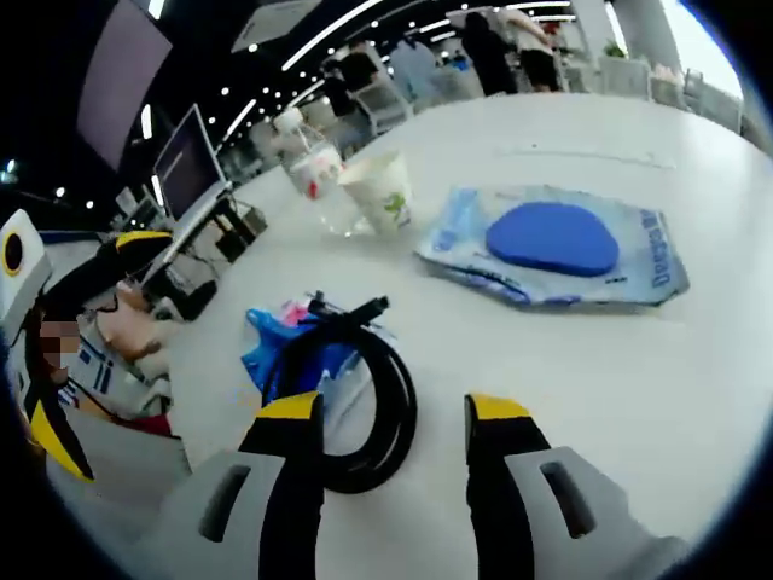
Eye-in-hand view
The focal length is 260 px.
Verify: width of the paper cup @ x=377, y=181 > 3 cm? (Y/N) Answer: Y.
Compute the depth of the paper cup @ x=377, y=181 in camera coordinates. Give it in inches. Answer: 8.6 in.
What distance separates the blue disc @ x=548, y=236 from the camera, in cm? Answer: 16.6 cm.
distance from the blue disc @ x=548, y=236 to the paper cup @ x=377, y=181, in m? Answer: 0.153 m.
